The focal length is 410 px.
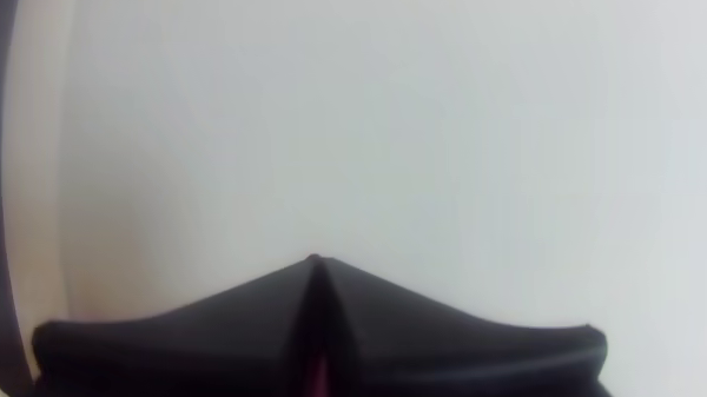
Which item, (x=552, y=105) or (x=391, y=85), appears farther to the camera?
(x=391, y=85)

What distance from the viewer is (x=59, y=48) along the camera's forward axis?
81.7cm

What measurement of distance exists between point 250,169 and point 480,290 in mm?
366

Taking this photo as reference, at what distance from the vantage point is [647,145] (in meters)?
0.392

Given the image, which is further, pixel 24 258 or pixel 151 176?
pixel 24 258

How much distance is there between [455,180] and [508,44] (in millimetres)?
181

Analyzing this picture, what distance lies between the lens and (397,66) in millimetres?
496

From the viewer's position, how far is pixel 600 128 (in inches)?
16.25

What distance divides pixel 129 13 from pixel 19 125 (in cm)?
66.7

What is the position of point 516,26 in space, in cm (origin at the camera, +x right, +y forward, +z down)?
(20.4, 43.6, -20.5)

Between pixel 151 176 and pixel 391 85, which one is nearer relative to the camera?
pixel 391 85

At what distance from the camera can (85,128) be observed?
771 mm

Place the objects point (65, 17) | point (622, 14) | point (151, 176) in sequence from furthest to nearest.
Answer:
1. point (65, 17)
2. point (151, 176)
3. point (622, 14)

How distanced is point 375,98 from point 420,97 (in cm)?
5.9

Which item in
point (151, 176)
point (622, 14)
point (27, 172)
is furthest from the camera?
point (27, 172)

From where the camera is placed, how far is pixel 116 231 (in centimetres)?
74.0

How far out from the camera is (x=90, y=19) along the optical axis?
75.0 centimetres

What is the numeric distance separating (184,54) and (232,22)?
0.378ft

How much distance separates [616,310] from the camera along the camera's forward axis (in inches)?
16.55

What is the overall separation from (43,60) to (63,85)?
0.621 feet

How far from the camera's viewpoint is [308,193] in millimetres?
556

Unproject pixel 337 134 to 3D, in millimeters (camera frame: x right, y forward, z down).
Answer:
(-21, 533, -84)

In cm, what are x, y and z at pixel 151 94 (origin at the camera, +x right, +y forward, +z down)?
(-37.5, 66.9, -18.9)
